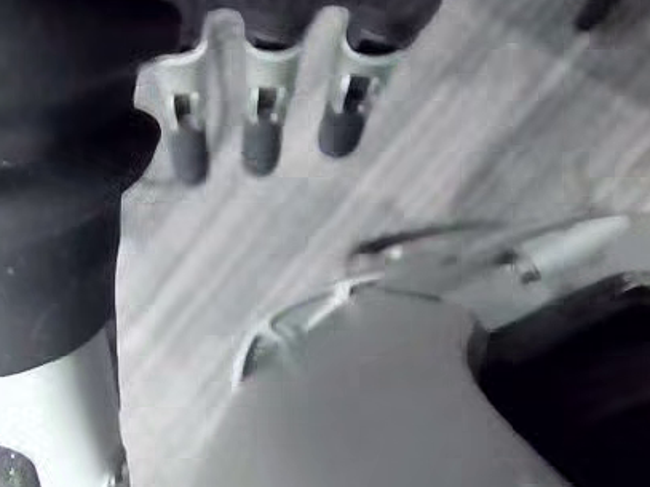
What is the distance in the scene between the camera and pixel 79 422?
72mm

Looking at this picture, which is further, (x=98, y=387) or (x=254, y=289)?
(x=254, y=289)

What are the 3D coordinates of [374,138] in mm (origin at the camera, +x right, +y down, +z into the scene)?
(59, -134, 628)

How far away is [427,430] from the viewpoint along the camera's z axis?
0.15 metres

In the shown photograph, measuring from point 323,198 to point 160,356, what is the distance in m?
0.30

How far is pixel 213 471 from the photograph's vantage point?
16.1 cm

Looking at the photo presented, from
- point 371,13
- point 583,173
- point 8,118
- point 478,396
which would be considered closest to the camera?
point 8,118

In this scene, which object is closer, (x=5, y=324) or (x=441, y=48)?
(x=5, y=324)

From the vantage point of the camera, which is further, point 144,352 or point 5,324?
point 144,352

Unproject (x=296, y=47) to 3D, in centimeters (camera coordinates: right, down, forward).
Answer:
(-0.9, -6.2, 15.2)

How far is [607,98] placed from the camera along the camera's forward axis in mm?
606

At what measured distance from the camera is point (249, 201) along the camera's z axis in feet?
2.09

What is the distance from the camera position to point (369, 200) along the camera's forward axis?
62.1 cm

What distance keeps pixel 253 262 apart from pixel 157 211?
0.16 meters

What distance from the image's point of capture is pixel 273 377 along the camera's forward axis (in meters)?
0.20

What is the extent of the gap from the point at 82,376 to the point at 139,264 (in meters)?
0.62

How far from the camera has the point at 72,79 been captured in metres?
0.05

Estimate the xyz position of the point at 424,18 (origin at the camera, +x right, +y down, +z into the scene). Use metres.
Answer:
(0.025, -0.058, 0.130)

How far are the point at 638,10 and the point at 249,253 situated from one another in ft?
1.73

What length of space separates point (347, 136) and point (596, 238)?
0.14 m

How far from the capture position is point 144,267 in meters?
0.64

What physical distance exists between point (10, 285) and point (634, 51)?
2.321 ft

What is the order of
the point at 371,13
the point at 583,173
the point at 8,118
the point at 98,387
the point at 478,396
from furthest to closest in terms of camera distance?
1. the point at 583,173
2. the point at 478,396
3. the point at 371,13
4. the point at 98,387
5. the point at 8,118
